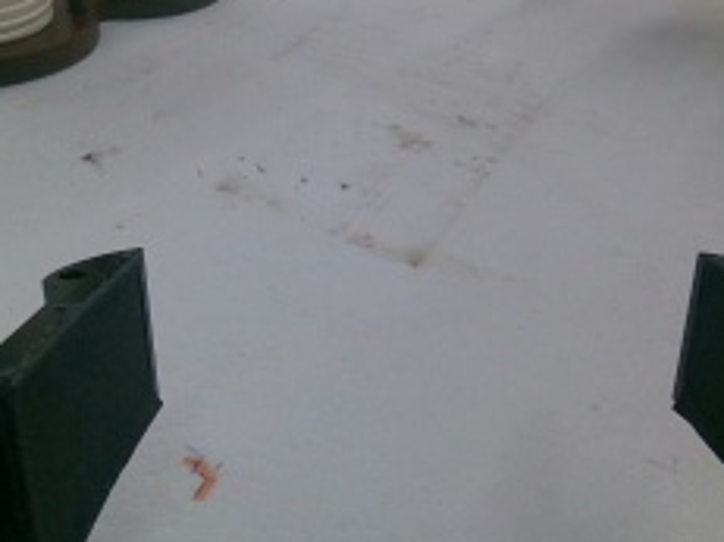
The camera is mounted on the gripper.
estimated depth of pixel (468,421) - 16.0 cm
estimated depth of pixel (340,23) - 35.9 cm
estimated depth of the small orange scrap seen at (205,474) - 14.2 cm
